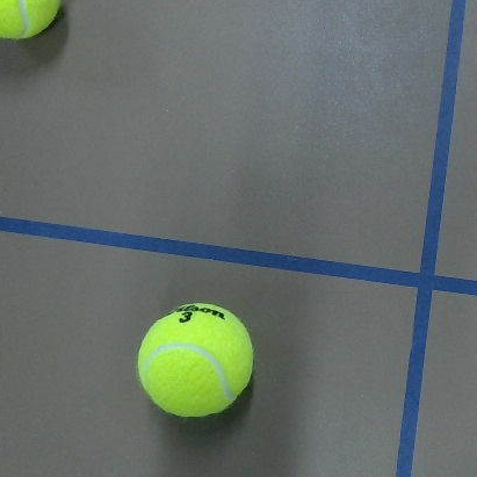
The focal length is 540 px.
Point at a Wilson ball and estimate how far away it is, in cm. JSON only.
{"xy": [196, 360], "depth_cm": 30.3}
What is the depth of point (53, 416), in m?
0.364
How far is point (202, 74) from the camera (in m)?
0.389
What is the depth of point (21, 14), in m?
0.351
